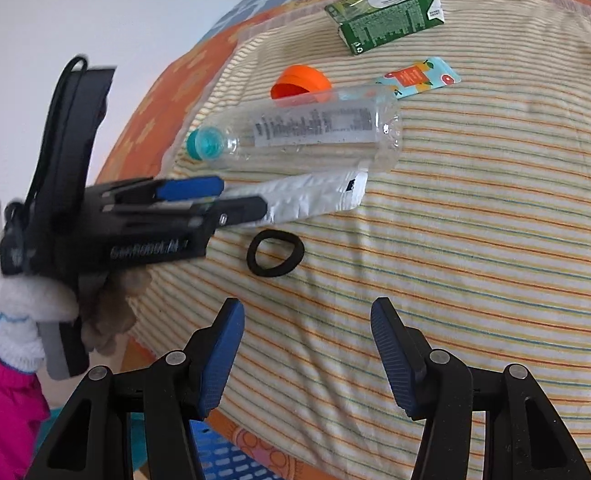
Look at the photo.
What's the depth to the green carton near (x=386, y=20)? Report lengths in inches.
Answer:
Estimated at 7.4 in.
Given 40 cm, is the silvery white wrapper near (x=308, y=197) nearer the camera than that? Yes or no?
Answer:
Yes
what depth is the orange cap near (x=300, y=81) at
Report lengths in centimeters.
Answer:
Roughly 18.3 cm from the viewpoint.
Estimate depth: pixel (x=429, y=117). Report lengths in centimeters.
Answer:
Its depth is about 16.3 cm.
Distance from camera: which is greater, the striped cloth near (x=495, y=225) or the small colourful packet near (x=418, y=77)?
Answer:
I'd go with the small colourful packet.
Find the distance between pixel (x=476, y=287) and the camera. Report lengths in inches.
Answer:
Somewhere near 4.7 in.
